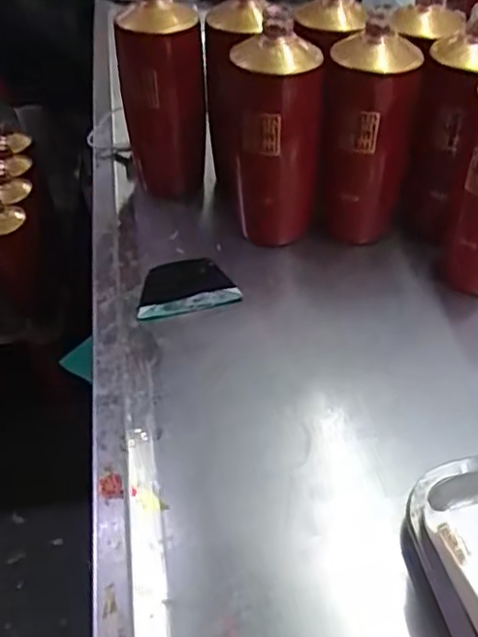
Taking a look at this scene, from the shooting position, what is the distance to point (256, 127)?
572 millimetres

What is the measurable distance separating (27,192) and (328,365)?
733 millimetres

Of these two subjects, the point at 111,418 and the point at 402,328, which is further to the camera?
the point at 402,328

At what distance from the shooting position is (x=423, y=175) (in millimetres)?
610

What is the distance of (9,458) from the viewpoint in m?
1.267

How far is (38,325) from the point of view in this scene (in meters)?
1.057

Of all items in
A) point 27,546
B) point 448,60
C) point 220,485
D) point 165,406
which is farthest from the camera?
point 27,546

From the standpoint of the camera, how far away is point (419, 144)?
595 millimetres

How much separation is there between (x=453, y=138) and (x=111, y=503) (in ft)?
1.398

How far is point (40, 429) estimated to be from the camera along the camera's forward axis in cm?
122.9

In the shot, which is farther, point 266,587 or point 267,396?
point 267,396

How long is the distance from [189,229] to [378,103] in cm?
22.4

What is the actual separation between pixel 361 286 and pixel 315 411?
16.4cm

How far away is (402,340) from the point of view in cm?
56.5

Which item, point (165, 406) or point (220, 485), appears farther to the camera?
point (165, 406)

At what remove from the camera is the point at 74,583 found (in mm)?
1108

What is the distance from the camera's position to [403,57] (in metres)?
0.565

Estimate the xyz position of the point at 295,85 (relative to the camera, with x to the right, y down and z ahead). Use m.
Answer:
(0.049, -0.199, 0.561)

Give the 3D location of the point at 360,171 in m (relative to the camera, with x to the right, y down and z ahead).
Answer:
(0.114, -0.138, 0.606)

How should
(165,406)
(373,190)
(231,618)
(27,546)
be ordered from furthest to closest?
1. (27,546)
2. (373,190)
3. (165,406)
4. (231,618)

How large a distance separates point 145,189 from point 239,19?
19.6 centimetres

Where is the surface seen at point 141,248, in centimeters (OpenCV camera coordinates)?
(-9.4, -6.7, 63.3)

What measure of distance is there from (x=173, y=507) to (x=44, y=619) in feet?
2.629
